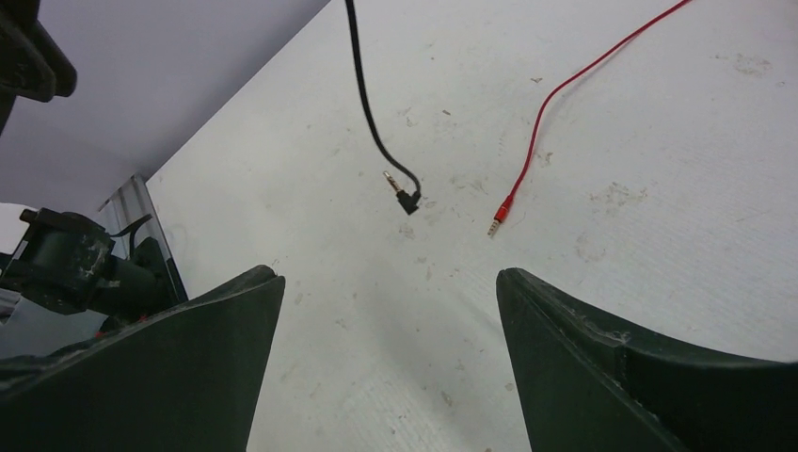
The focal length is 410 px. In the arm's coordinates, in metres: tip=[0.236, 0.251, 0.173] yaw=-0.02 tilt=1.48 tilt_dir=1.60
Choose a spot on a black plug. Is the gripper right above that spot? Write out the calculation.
Black plug: pixel (406, 200)
Spot straight below the gripper: (502, 378)
Error right in the image ≈ -0.065 m
Error up in the image ≈ 0.169 m
Image right, in the arm's axes = (cos(yaw), sin(yaw)) = (cos(-0.02), sin(-0.02)) = (1.000, -0.020)
Image up, in the arm's axes = (-sin(yaw), cos(yaw)) = (0.020, 1.000)
Move = error right × image right + error up × image up = -0.065 × (1.000, -0.020) + 0.169 × (0.020, 1.000) = (-0.062, 0.170) m
Target = tip + move = (0.236, 0.251) + (-0.062, 0.170) = (0.174, 0.421) m
Distance to move = √((-0.062)² + 0.170²) = 0.181 m
Lined up (within 0.02 m)? 0.181 ≥ 0.02, so no
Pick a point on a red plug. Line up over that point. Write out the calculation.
Red plug: pixel (499, 221)
Spot straight below the gripper: (502, 378)
Error right in the image ≈ 0.016 m
Error up in the image ≈ 0.121 m
Image right, in the arm's axes = (cos(yaw), sin(yaw)) = (cos(-0.02), sin(-0.02)) = (1.000, -0.020)
Image up, in the arm's axes = (-sin(yaw), cos(yaw)) = (0.020, 1.000)
Move = error right × image right + error up × image up = 0.016 × (1.000, -0.020) + 0.121 × (0.020, 1.000) = (0.018, 0.121) m
Target = tip + move = (0.236, 0.251) + (0.018, 0.121) = (0.254, 0.372) m
Distance to move = √(0.018² + 0.121²) = 0.122 m
Lined up to begin with (within 0.02 m)? 0.122 ≥ 0.02, so no
